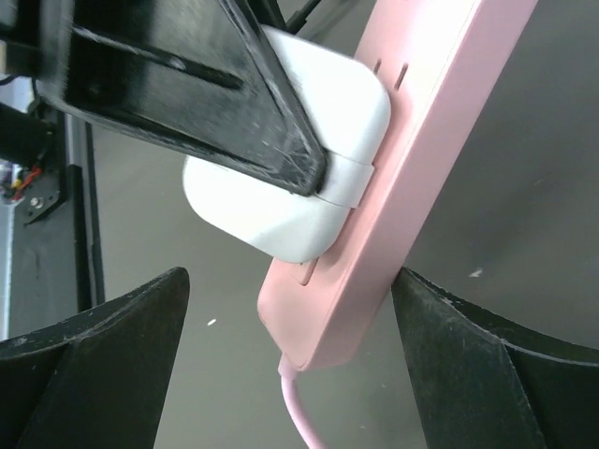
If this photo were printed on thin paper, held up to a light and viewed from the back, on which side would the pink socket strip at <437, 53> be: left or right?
Left
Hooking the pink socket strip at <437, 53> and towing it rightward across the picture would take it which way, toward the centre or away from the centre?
Away from the centre
